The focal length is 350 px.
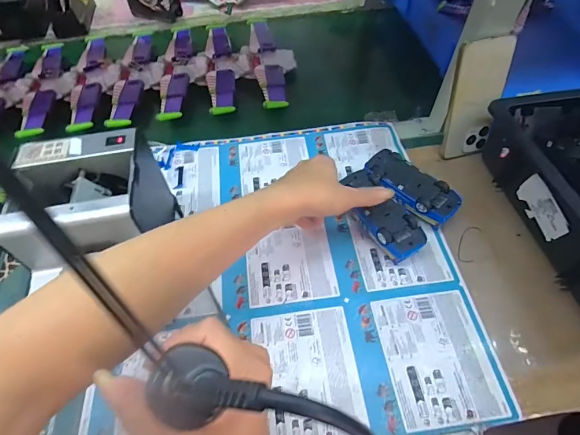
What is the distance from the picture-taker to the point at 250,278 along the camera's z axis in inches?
17.10

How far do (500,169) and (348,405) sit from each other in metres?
0.370

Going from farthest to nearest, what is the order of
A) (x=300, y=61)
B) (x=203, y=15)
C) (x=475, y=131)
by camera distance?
(x=300, y=61)
(x=203, y=15)
(x=475, y=131)

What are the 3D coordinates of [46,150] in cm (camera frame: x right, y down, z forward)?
(-25.5, -7.0, 36.8)

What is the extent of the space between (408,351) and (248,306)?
0.184 meters

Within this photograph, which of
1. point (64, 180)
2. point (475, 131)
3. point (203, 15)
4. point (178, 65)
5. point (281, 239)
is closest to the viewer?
point (64, 180)

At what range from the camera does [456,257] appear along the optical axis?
44.4 centimetres

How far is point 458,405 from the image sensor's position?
34.7 cm

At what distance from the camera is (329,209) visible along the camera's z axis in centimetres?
36.9

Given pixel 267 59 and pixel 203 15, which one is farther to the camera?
pixel 203 15

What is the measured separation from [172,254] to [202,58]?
1.798 ft

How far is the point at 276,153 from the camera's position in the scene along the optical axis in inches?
22.06

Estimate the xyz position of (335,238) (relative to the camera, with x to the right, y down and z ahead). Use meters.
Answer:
(0.060, 0.027, 0.464)

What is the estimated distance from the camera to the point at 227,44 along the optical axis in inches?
28.33

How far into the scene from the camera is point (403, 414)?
13.49 inches

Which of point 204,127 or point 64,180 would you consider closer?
point 64,180

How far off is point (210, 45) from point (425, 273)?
0.601m

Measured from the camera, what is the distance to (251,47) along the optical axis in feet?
2.295

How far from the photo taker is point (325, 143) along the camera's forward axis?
56.8 cm

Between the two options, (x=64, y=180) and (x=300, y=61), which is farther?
(x=300, y=61)

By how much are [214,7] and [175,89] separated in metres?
0.357

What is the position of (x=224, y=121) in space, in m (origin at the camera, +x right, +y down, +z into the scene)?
(-0.122, -0.180, 0.655)

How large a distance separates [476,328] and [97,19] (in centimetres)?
100.1
